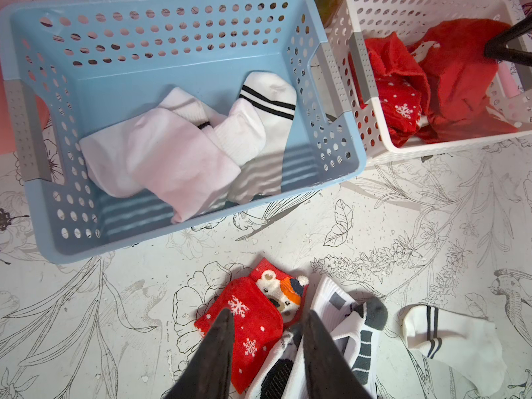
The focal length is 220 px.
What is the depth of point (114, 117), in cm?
26.6
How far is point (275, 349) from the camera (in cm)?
23.4
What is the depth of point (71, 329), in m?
0.226
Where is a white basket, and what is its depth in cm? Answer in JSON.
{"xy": [377, 18], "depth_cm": 32.7}
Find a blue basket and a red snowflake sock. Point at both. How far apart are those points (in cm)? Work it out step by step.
Blue basket: at (102, 59), depth ≈ 25.1 cm
Red snowflake sock: at (284, 288), depth ≈ 27.0 cm
Difference across the image ≈ 32.2 cm
Depth difference = 27.0 - 25.1 = 1.9 cm
Distance = sqrt(difference across the image^2 + depth difference^2) = sqrt(32.2^2 + 1.9^2) = 32.3 cm
